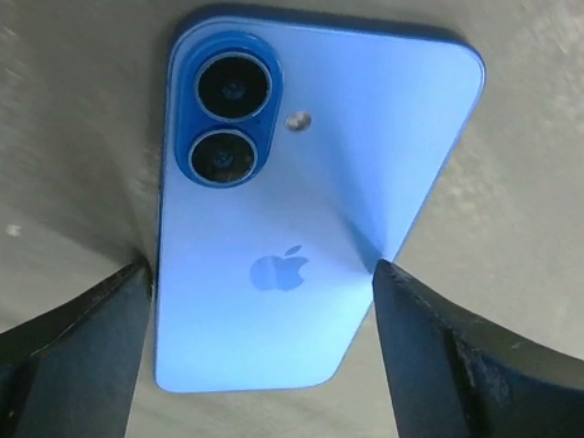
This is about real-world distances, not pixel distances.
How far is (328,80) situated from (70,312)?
0.235 ft

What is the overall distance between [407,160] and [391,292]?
0.033 m

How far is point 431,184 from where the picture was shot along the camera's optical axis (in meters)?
0.135

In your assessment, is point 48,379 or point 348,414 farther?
point 348,414

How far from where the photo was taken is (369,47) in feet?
0.331

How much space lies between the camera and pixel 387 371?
0.100 meters

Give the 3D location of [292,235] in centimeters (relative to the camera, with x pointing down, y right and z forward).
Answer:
(0.4, 0.0, 13.4)

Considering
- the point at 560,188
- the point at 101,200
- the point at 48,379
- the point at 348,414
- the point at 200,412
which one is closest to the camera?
the point at 48,379

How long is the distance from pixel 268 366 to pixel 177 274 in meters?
0.064

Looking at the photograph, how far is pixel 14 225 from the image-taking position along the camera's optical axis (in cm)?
12.5

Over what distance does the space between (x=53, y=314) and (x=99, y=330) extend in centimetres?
1.2

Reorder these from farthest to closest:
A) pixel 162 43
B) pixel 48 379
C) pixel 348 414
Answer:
pixel 348 414
pixel 162 43
pixel 48 379

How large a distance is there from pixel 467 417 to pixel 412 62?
0.237ft

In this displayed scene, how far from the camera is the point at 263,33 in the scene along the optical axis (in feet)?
0.308

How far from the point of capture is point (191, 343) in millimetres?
162

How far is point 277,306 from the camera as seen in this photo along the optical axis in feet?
0.511

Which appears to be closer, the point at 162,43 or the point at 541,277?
the point at 162,43

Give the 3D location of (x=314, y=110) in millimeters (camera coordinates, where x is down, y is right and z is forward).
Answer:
(-24, 5, 107)

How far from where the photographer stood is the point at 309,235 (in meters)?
0.135

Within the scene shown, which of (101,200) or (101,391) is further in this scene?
(101,200)

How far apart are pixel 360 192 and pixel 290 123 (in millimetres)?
30

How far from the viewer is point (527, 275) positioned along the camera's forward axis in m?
0.185

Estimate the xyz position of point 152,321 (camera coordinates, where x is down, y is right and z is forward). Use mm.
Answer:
(24, -33, 114)
